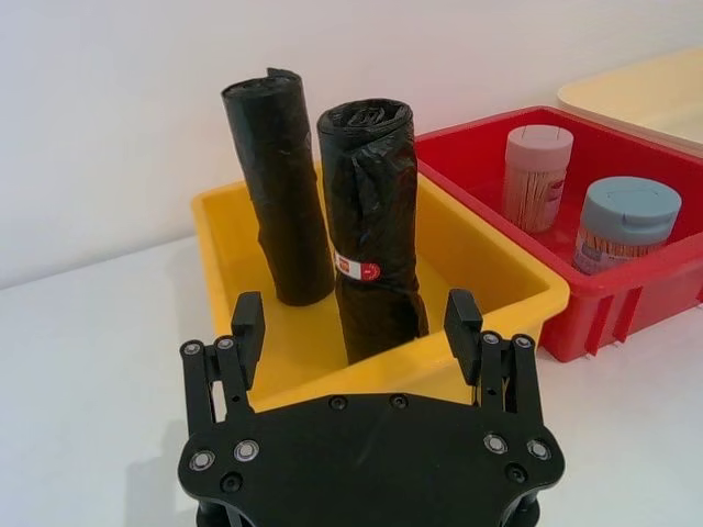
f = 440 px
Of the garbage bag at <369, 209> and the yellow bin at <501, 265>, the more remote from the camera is the yellow bin.
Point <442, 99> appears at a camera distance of 18.7 inches.
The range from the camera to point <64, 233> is 16.2 inches.
